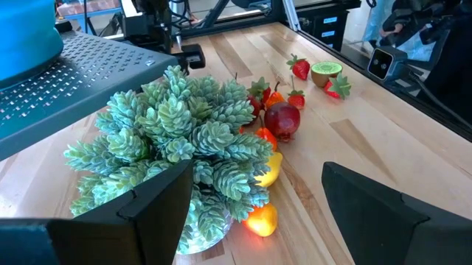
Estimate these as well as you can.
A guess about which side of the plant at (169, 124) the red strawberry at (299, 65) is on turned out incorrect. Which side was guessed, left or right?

left

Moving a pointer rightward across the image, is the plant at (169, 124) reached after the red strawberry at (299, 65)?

no

